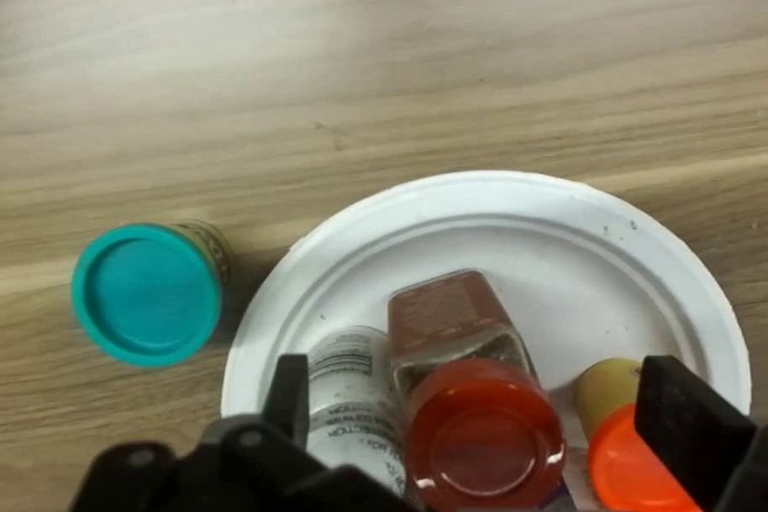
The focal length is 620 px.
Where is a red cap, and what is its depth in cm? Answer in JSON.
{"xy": [485, 441], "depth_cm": 16.3}
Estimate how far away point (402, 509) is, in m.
0.089
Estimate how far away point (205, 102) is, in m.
0.246
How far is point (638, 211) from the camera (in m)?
0.229
